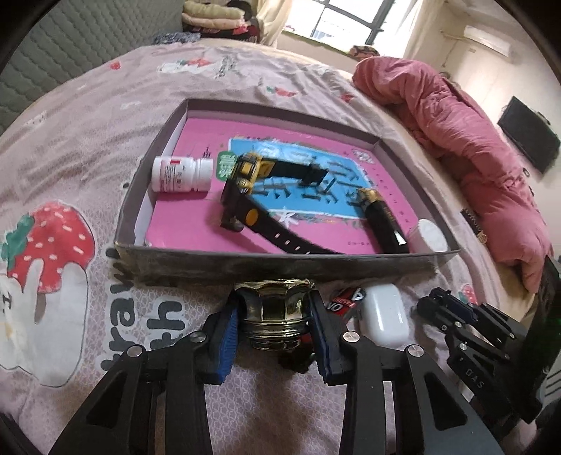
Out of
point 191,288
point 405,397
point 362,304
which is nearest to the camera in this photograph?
point 405,397

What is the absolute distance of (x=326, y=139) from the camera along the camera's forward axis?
29.2cm

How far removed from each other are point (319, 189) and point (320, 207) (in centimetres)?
2.5

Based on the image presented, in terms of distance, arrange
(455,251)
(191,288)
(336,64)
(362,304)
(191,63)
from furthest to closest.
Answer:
(336,64) → (191,63) → (455,251) → (362,304) → (191,288)

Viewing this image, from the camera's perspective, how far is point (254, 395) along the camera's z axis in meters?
0.099

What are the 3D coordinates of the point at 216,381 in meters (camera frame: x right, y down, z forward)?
(-0.021, 0.050, 0.062)

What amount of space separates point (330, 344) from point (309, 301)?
0.102 feet

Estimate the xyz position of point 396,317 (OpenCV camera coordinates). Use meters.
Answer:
(0.093, 0.061, 0.143)

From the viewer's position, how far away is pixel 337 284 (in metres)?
0.157

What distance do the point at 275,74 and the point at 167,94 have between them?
1.159 feet

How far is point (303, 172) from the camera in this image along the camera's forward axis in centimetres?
19.2

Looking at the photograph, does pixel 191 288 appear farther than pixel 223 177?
No

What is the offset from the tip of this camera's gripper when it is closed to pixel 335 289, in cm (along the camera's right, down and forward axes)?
(4.4, 0.2, 2.4)

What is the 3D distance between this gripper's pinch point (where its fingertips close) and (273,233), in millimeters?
40

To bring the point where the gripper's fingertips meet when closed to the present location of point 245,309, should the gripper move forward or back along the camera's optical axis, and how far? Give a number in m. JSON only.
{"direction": "back", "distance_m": 0.028}

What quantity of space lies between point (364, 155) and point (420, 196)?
0.356 feet

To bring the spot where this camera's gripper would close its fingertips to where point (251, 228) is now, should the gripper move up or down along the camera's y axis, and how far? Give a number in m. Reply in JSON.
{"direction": "up", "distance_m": 0.043}

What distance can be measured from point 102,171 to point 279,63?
0.711m

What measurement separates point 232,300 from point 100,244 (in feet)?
0.345

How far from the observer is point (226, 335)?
78 millimetres

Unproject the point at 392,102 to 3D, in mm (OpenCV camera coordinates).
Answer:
(522, -623, 730)

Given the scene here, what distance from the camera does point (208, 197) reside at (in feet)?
0.536

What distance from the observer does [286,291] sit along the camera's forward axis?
101 millimetres

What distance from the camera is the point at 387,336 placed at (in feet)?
0.434

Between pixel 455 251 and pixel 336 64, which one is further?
pixel 336 64

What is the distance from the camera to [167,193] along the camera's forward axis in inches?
6.01

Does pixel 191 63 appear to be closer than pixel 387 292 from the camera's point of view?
No
